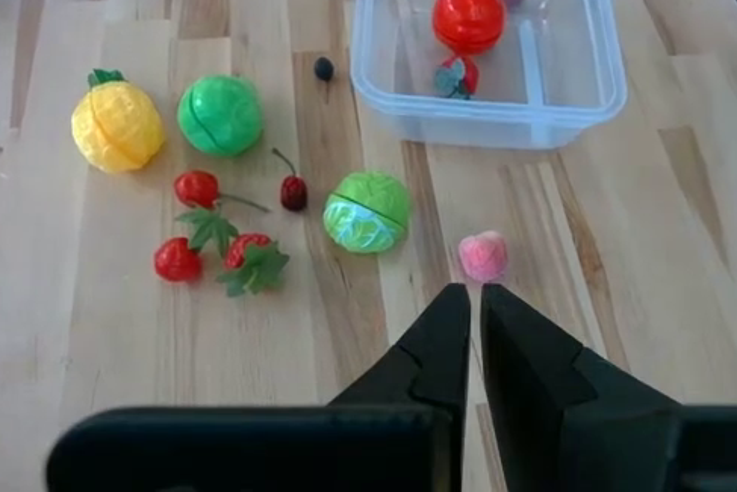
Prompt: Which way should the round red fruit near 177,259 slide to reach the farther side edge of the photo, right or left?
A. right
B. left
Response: A. right

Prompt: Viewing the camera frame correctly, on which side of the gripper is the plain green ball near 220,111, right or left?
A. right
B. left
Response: B. left

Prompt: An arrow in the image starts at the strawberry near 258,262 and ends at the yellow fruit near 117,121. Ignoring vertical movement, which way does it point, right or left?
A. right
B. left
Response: B. left

